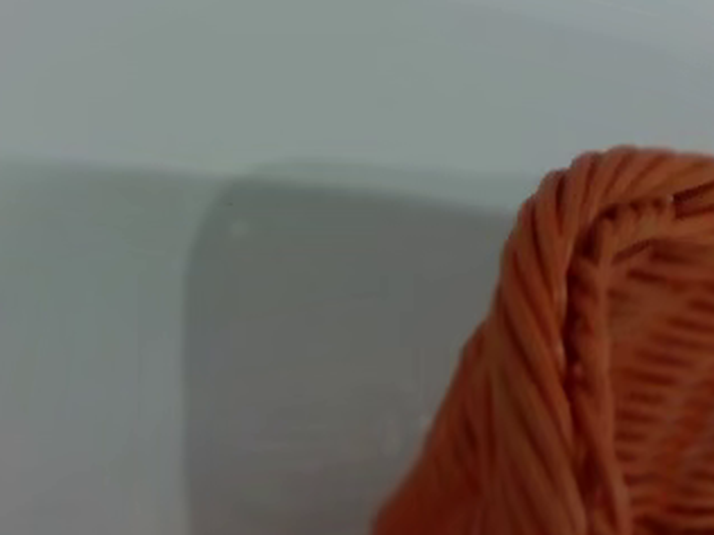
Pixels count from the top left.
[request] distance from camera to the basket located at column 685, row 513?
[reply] 33.5cm from the camera.
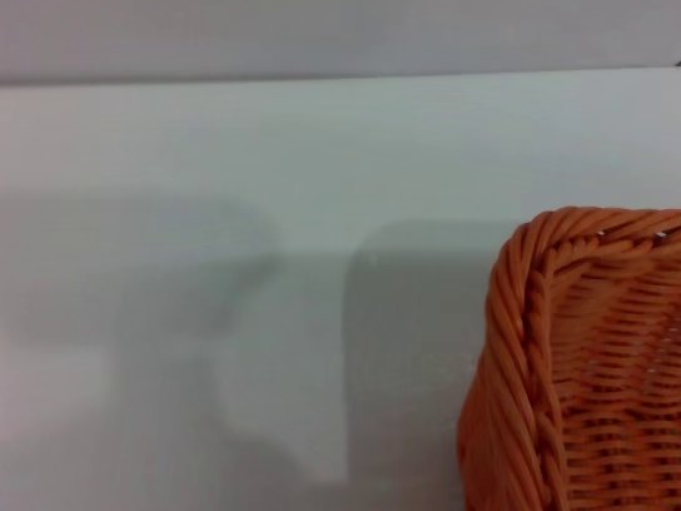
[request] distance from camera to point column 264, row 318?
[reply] 29.7cm from the camera.
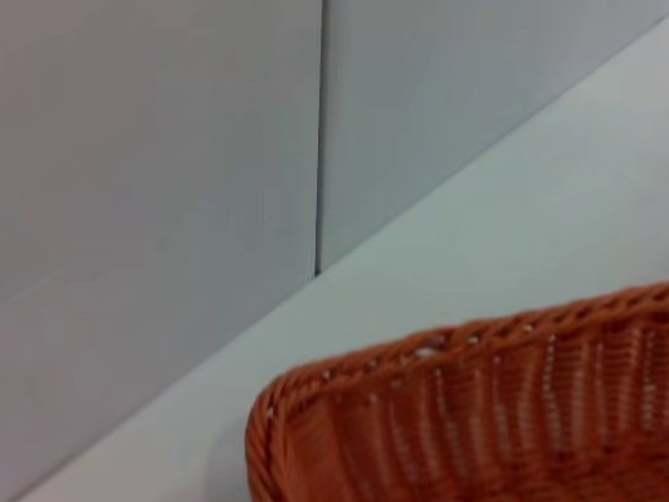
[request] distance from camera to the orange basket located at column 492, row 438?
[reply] 38.4cm from the camera.
